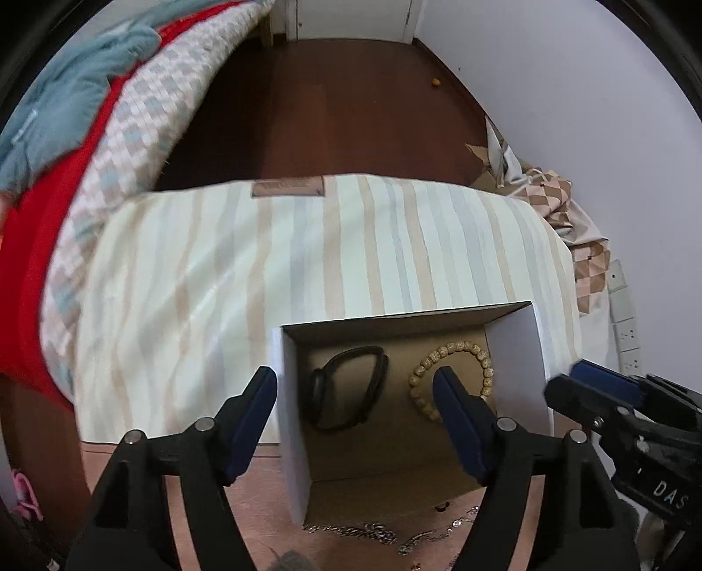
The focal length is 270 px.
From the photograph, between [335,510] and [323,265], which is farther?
[323,265]

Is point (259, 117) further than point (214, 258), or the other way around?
point (259, 117)

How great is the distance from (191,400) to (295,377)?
0.304ft

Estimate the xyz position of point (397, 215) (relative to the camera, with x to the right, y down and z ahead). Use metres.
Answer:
(0.043, -0.081, 0.251)

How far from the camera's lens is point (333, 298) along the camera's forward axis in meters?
0.222

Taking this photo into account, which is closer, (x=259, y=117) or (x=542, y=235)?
(x=542, y=235)

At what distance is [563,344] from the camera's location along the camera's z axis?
231 mm

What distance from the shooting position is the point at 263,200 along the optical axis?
9.39 inches

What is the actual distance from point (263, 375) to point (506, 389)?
197 millimetres

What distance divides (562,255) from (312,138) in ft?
2.993

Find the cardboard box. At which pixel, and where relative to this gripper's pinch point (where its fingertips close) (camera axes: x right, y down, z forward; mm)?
(518, 352), offset (130, 7, 49)

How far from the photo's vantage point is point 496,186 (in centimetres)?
60.9

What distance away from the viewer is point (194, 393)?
0.572 ft

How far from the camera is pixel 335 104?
0.948m

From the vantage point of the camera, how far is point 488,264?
0.812 feet

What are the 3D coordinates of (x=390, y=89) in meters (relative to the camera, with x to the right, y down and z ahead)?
(0.184, -1.034, 1.031)

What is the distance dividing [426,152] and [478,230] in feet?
2.702

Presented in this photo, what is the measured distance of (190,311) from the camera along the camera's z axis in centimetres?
20.1
